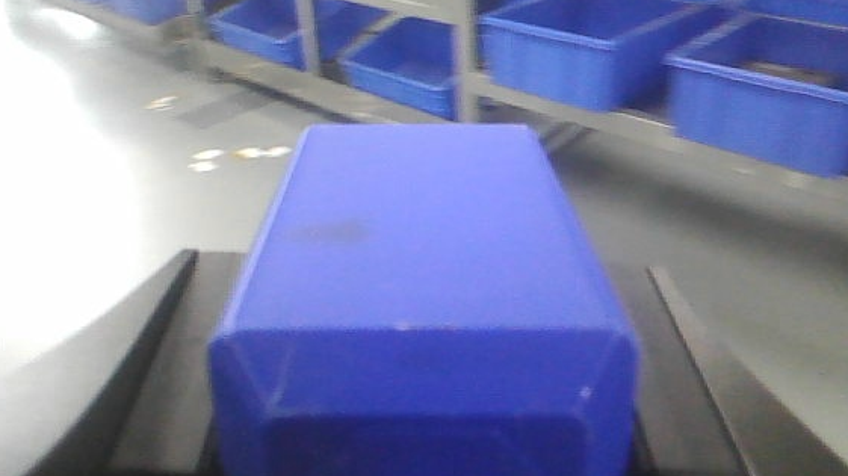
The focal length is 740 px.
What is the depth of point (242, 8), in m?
2.704
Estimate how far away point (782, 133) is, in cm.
136.8
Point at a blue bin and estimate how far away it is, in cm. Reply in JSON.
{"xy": [798, 124], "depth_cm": 134.2}
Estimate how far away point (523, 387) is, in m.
0.071
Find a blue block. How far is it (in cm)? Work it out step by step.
Position in the image: (425, 340)
Edges: (215, 334), (632, 334)
Size in pixels = 632 - 215 = 417 px
Real size ≈ 4.1 cm
Distance = focal length * real size / size in pixels = 740 * 4.1 / 417 = 7.3 cm
